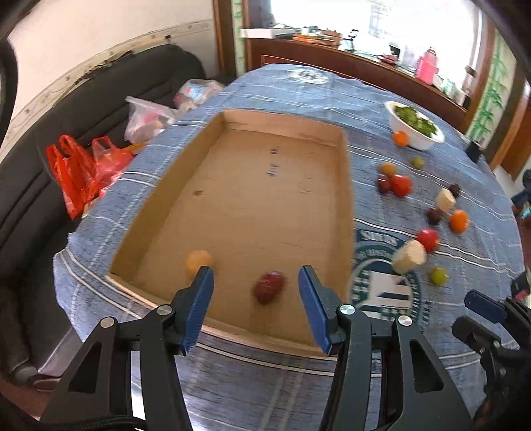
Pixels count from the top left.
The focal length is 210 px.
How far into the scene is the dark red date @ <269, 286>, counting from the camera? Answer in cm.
16.7 cm from the camera.
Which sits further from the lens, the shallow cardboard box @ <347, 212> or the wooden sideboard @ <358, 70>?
That would be the wooden sideboard.
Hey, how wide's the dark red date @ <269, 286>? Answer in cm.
About 3.4 cm, judging by the image.
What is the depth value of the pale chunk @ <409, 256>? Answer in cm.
Depth: 16.3 cm.
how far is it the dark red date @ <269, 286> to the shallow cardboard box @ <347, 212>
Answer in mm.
approx 110 mm
